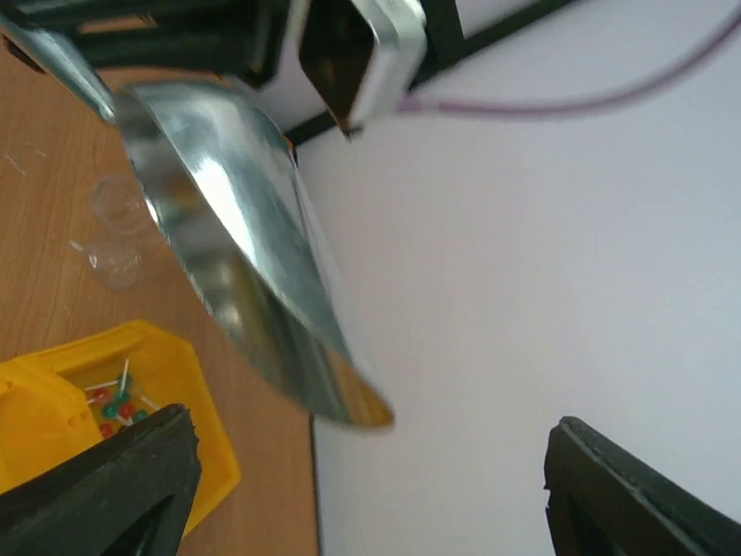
Compute the x-y correction (end-effector frame, no approach) needed to point the gripper at the metal scoop. Reply in plain English.
Answer: Jog 1.5 in left and 2.0 in up.
Sideways, where's the yellow bin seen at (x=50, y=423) compared to the fingertips? Reply in plain English.
Answer: Roughly 8.8 in left.
How far ahead, along the approach direction, is the yellow bin from the gripper fingers? Reply in plain English.
Answer: Around 6.2 in forward.
Estimate the camera's range to the metal scoop. Reply in plain English.
Answer: About 4.2 in.
